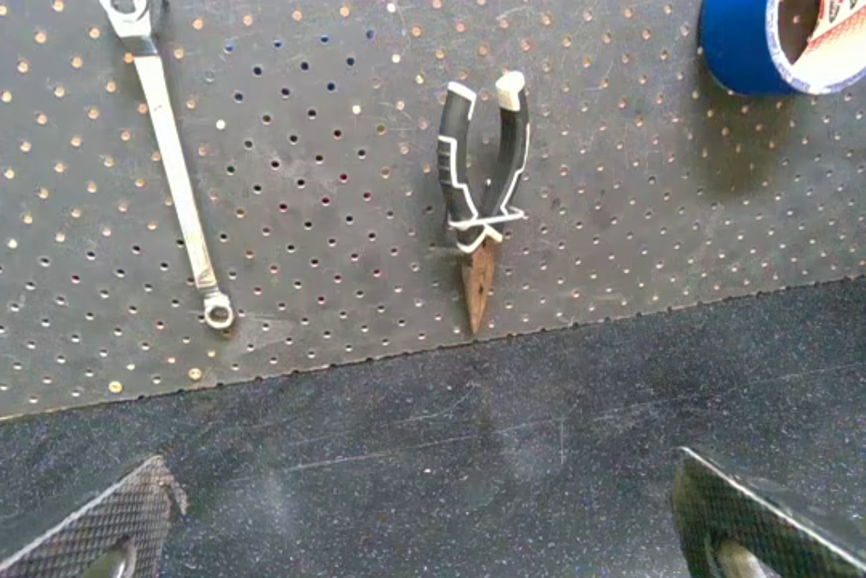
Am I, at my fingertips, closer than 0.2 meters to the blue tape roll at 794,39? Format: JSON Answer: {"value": false}
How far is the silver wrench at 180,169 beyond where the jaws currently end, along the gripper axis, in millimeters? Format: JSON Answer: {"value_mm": 212}
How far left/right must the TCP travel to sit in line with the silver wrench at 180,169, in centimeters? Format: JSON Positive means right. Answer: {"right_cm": -14.1}
